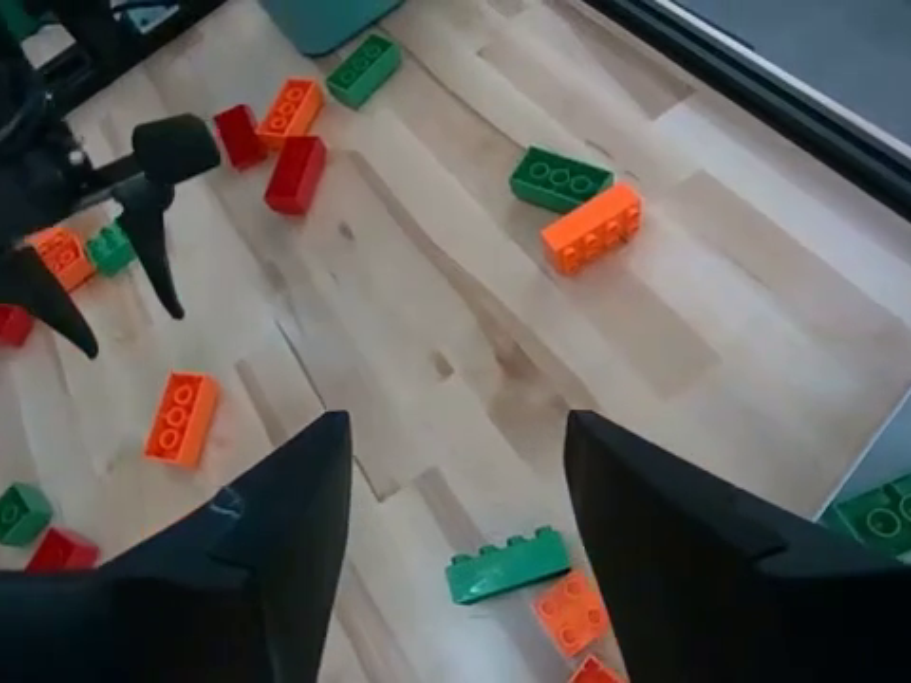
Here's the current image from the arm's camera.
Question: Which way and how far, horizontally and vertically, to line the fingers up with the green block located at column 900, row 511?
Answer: right by 215mm / down by 120mm

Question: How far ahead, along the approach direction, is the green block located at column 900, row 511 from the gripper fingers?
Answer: 142mm

